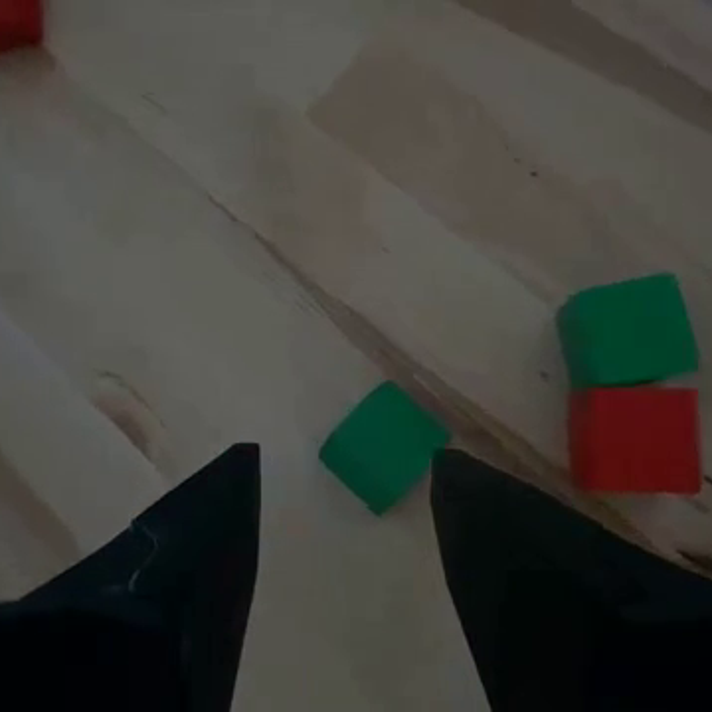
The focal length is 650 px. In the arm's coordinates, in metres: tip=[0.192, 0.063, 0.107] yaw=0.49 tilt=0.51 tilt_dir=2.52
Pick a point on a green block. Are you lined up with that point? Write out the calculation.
Green block: at (384, 445)
Where the gripper would land: (401, 446)
Offset right in the picture ~ -0.006 m
Offset up in the picture ~ 0.000 m
Picture right, in the arm's axes = (cos(yaw), sin(yaw)) = (cos(0.49), sin(0.49)) = (0.882, 0.471)
Picture up, in the arm's axes = (-sin(yaw), cos(yaw)) = (-0.471, 0.882)
Move = offset right * picture right + offset up * picture up = -0.006 * (0.882, 0.471) + 0.000 * (-0.471, 0.882) = (-0.005, -0.003) m
New position = tip + move = (0.192, 0.063) + (-0.005, -0.003) = (0.187, 0.060) m
Distance to move = sqrt((-0.005)**2 + (-0.003)**2) = 0.006 m
Lined up (within 0.02 m)? 0.006 < 0.02, so yes
